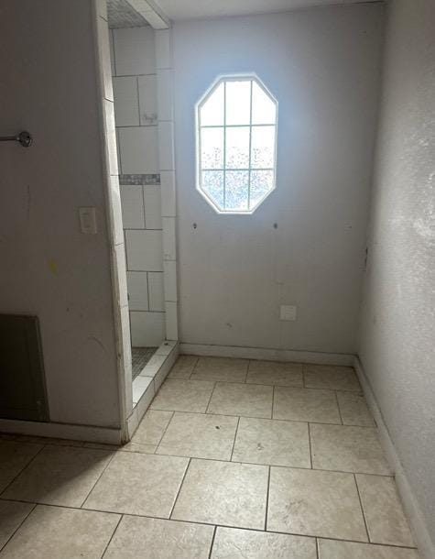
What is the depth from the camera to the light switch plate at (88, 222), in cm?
163.0
